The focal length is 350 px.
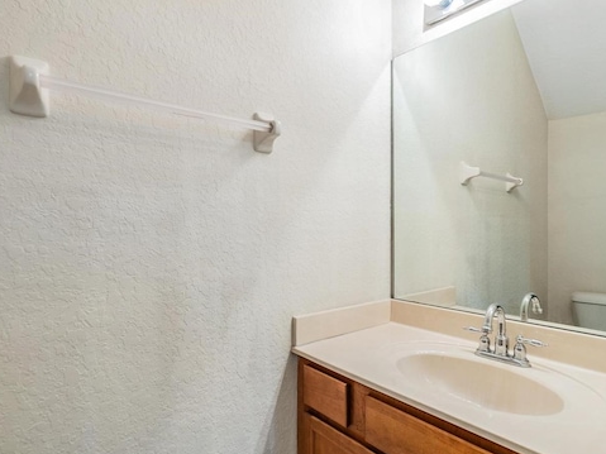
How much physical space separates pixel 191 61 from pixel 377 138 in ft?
2.61

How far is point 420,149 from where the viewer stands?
150 centimetres

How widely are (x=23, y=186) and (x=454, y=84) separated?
149cm

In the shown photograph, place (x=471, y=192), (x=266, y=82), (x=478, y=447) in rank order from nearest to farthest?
(x=478, y=447) < (x=266, y=82) < (x=471, y=192)

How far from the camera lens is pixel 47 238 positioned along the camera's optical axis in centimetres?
75

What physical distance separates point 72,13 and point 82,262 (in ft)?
1.86

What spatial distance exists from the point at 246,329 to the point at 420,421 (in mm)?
520

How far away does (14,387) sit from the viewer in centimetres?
71

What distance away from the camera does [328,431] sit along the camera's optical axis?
3.42 feet

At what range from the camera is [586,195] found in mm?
1116

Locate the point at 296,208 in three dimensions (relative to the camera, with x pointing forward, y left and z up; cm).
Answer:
(117, 2, 6)

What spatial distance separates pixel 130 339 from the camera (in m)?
0.85

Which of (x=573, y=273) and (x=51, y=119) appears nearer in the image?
(x=51, y=119)

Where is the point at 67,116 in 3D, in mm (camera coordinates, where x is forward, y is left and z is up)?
(773, 532, 248)

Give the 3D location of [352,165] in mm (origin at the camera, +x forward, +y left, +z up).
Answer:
(1353, -184, 235)

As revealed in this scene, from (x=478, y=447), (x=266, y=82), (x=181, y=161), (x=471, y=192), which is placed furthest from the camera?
(x=471, y=192)

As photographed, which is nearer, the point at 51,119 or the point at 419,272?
the point at 51,119

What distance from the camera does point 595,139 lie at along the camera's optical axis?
44.0 inches

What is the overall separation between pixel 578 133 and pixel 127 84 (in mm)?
1330

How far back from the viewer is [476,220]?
1.41m

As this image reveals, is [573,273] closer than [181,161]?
No

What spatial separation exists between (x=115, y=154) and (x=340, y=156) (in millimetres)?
767

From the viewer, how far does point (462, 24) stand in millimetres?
1366
